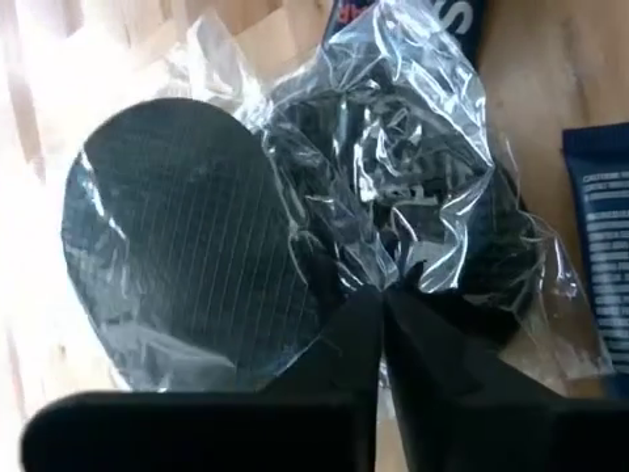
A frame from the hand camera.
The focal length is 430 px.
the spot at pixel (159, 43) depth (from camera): 163 millimeters
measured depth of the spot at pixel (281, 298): 106 millimeters
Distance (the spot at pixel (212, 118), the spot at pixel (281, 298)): 50 millimeters
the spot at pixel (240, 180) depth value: 110 millimeters
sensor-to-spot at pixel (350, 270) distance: 102 millimeters
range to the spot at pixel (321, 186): 106 millimeters
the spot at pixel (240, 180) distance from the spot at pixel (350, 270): 36 millimeters
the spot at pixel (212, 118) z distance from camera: 113 millimeters
